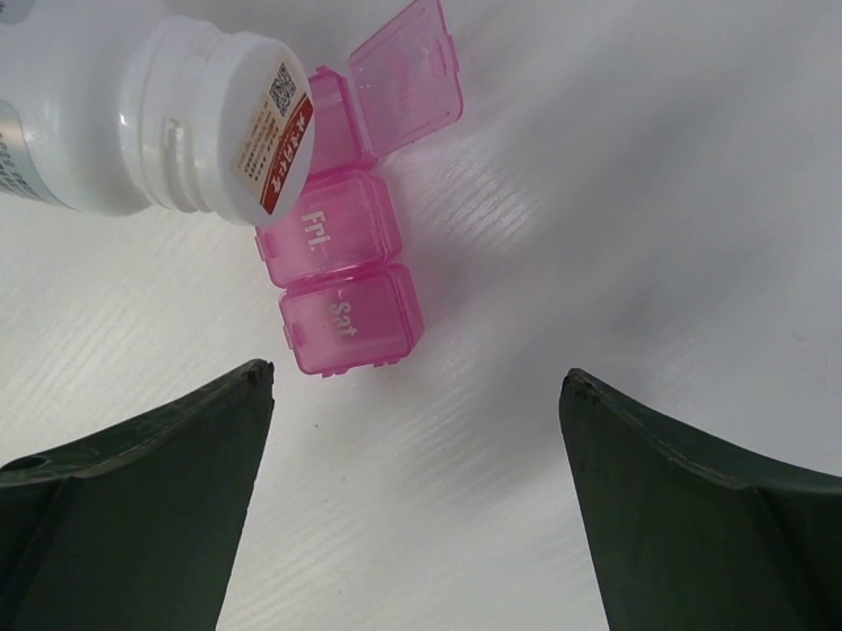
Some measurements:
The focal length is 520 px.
Q1. quick one: does the white bottle move right or left to get to the orange label?
A1. Right

Q2. Would the fingertips undershoot the level of the orange label were the gripper moved 4 cm forward along its axis? True or false?
A2. False

